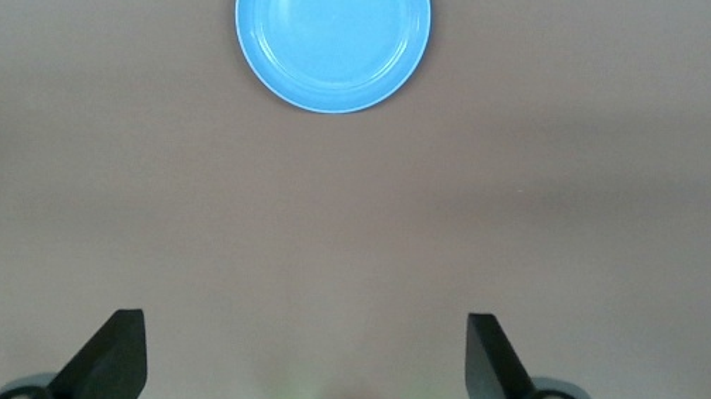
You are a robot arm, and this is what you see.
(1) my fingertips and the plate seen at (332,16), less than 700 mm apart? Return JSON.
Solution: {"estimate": true}
